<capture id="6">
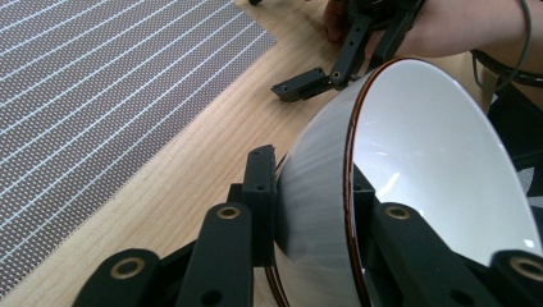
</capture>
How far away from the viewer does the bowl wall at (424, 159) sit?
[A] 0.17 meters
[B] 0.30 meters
[A] 0.17 meters
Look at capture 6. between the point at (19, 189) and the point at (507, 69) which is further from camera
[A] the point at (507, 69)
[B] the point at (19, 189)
[A] the point at (507, 69)
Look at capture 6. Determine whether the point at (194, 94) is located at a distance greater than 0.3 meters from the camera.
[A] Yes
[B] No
[B] No
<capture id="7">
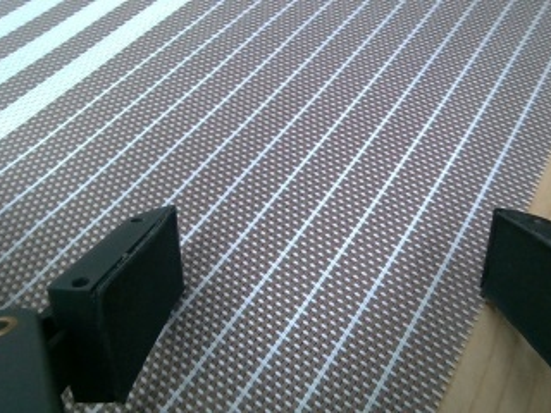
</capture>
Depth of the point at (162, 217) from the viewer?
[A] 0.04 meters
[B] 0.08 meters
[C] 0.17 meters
[B] 0.08 meters
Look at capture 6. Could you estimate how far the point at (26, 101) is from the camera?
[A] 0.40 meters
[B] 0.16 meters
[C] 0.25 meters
[B] 0.16 meters
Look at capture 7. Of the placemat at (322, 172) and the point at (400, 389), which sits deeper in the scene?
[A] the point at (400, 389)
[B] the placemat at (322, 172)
[B] the placemat at (322, 172)
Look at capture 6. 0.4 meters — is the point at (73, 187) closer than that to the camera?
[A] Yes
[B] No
[A] Yes
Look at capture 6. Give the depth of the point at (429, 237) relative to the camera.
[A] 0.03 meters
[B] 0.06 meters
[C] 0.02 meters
[B] 0.06 meters
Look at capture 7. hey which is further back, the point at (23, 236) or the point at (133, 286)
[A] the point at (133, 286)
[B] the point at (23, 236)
[B] the point at (23, 236)
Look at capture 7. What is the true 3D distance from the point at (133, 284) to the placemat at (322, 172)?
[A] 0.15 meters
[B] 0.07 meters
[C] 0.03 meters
[B] 0.07 meters
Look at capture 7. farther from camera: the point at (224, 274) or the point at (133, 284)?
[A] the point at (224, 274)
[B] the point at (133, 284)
[A] the point at (224, 274)
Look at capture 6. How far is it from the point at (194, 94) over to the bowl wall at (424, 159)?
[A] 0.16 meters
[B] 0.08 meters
[A] 0.16 meters
